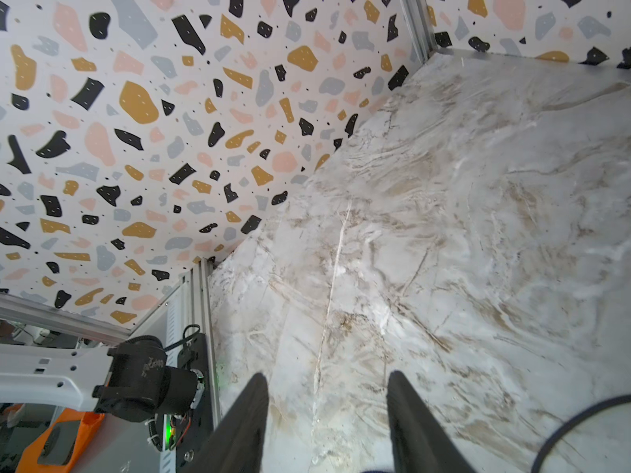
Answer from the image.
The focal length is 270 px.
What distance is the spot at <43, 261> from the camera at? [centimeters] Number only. 57.9
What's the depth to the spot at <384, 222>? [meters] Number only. 0.417
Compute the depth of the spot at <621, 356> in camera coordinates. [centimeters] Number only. 20.8
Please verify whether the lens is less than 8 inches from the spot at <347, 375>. no
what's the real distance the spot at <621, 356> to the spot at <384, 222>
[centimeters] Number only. 27.8
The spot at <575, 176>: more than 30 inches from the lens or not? no
